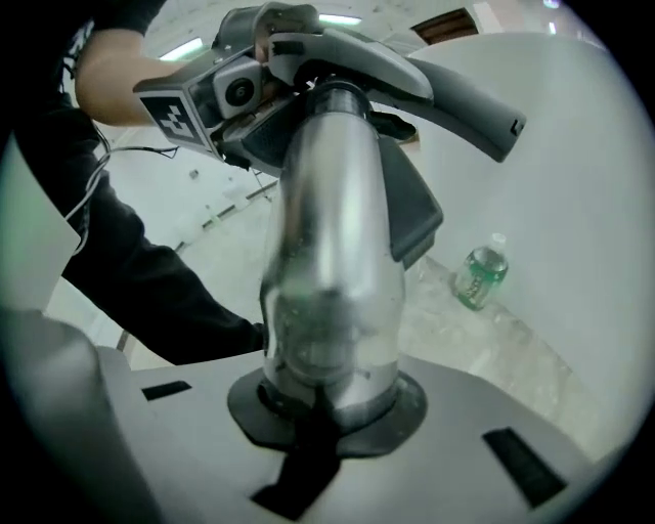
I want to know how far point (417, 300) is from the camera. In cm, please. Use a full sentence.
The distance between the lens and point (417, 300) is 40.7 centimetres.
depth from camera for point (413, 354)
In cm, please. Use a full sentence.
Measured from the camera, point (413, 354) is 31.2 centimetres away.
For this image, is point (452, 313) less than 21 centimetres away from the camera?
nope
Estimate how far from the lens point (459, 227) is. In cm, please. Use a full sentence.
Point (459, 227) has a depth from the camera of 35.4 centimetres.
